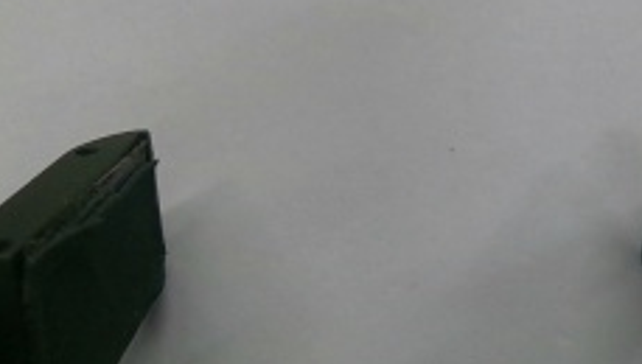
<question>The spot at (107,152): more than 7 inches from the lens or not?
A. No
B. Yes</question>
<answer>A.</answer>
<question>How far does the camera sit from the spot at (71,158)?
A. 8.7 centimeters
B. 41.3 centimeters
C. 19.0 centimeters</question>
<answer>A.</answer>
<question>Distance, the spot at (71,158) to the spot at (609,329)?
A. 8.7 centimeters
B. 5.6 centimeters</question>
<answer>A.</answer>
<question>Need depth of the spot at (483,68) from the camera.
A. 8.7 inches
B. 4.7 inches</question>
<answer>B.</answer>
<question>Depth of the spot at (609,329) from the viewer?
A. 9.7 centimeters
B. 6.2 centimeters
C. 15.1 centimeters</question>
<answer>A.</answer>
